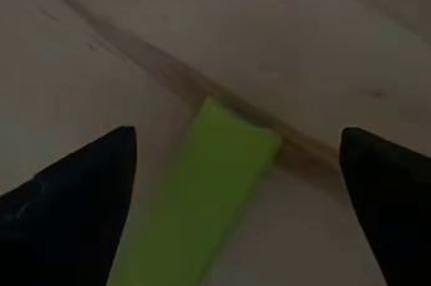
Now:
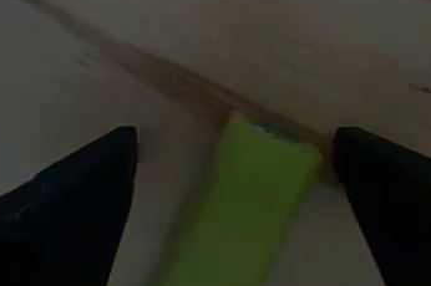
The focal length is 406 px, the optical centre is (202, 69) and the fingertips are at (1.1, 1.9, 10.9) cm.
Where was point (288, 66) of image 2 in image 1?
[262, 67]
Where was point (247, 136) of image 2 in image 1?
[216, 117]
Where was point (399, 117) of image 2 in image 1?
[354, 117]
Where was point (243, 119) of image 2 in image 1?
[216, 103]
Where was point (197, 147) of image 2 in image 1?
[178, 124]
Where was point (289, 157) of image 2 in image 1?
[254, 137]
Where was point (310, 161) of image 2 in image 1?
[270, 144]
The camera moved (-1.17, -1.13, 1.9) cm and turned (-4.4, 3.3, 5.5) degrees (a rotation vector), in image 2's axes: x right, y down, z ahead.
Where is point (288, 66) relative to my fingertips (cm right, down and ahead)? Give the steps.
Match in image 1: (262, 67)
Lens distortion: small
Corrected for the turn = (262, 67) rotated by (4.4, -3.3, -5.5) degrees = (237, 31)
Parallax in x = 237 − 288 = -51 px
Pixels from centre = 237 − 202 = 35 px
Depth = (focal length × move right − pixels from centre × move ahead) / parallax = (406 × (-1.17) − 35 × 1.9) / (-51) = (-475.02 − 66.5) / (-51) = -541.52 / (-51) = 10.6 cm
Right of the camera = (x − centre x) × depth / focal length = (288 − 202) × 10.6 / 406 = 2.2 cm
Down from the camera = (y − centre y) × depth / focal length = (66 − 69) × 10.6 / 406 = -0.1 cm
Offset = (right, down, depth) − fingertips = (2.2, -0.1, 10.6) − (1.1, 1.9, 10.9) = (1.1, -2.0, -0.3) cm
Between the fingers? no
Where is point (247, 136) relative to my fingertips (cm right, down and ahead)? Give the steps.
Match in image 1: (216, 117)
Lens distortion: small
Corrected for the turn = (216, 117) rotated by (4.4, -3.3, -5.5) degrees = (196, 85)
Parallax in x = 196 − 247 = -51 px
Pixels from centre = 196 − 202 = -6 px
Depth = (focal length × move right − pixels from centre × move ahead) / parallax = (406 × (-1.17) − (-6) × 1.9) / (-51) = (-475.02 − (-11.4)) / (-51) = -463.62 / (-51) = 9.1 cm
Right of the camera = (x − centre x) × depth / focal length = (247 − 202) × 9.1 / 406 = 1.0 cm
Down from the camera = (y − centre y) × depth / focal length = (136 − 69) × 9.1 / 406 = 1.5 cm
Offset = (right, down, depth) − fingertips = (1.0, 1.5, 9.1) − (1.1, 1.9, 10.9) = (-0.1, -0.4, -1.8) cm
Between the fingers? yes
